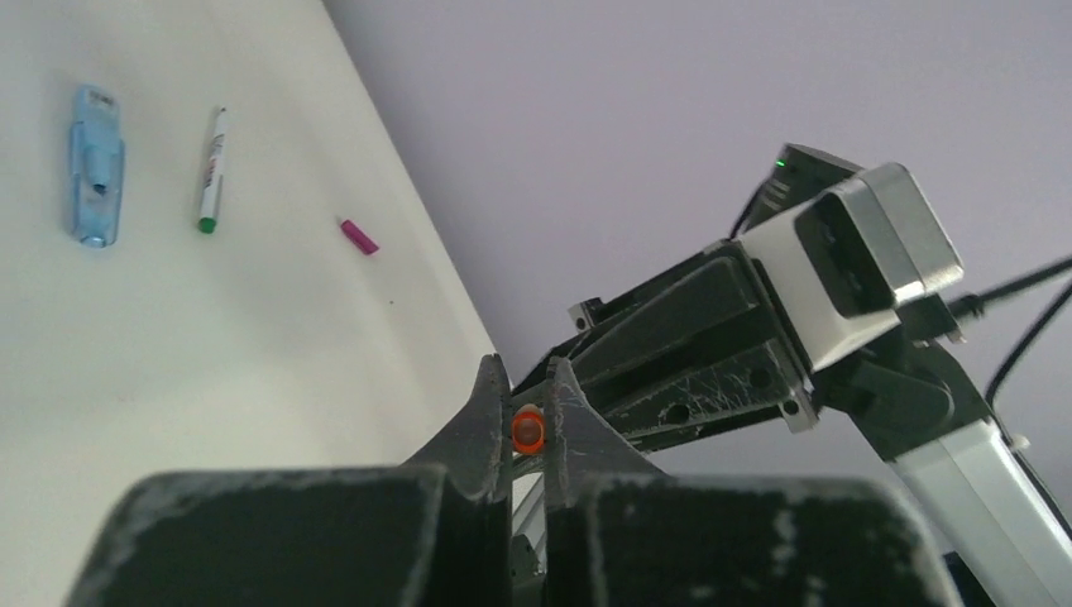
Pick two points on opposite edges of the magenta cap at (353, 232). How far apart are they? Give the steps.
Real size ≈ 4.1 cm
Edges: (343, 222), (374, 253)
Size in the image = sqrt((374 - 343)^2 + (253 - 222)^2) = 44 px
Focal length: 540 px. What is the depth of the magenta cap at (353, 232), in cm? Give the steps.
Distance from the camera = focal length * real size / size in the image = 540 * 4.1 / 44 = 50.3 cm
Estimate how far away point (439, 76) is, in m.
0.724
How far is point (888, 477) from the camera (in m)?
0.634
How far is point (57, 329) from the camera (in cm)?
27.4
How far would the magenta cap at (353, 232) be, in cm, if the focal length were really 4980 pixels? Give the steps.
Distance from the camera = focal length * real size / size in the image = 4980 * 4.1 / 44 = 464.0 cm
